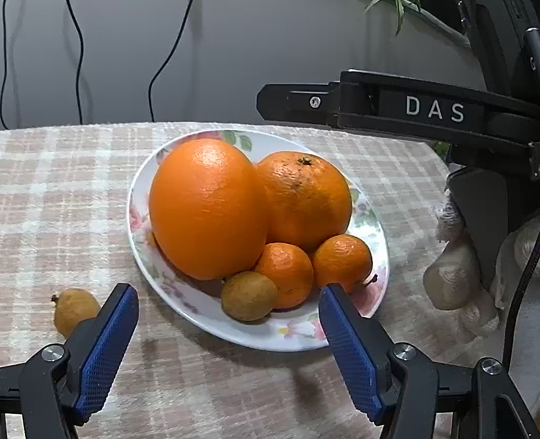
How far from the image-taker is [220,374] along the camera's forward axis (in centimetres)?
15.9

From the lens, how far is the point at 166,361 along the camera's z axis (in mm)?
154

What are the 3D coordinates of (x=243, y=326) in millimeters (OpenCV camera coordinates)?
(-12, 54, 155)

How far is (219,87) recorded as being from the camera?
18.52 inches

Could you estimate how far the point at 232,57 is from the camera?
1.431ft

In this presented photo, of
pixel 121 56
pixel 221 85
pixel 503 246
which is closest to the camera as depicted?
pixel 503 246

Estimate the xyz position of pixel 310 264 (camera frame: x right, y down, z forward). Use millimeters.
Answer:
(23, 25, 182)

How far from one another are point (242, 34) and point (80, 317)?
42.8 centimetres

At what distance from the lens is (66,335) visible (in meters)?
0.130

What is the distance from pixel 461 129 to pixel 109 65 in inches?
17.33

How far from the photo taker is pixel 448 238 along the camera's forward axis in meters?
0.150

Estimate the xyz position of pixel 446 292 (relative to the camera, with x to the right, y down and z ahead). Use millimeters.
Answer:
(80, 33, 126)

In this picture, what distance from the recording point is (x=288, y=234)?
191 mm

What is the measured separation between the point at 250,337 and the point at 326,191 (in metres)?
0.096

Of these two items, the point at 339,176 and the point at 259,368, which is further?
the point at 339,176

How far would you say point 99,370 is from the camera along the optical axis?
7.1cm

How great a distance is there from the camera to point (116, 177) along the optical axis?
223 millimetres

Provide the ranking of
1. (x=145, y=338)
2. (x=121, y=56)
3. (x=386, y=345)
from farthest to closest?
(x=121, y=56) → (x=145, y=338) → (x=386, y=345)

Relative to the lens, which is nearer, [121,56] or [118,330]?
[118,330]

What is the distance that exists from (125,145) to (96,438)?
223 mm

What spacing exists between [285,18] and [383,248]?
0.374m

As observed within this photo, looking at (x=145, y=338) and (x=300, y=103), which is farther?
(x=145, y=338)

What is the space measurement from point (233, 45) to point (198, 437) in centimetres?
46.6
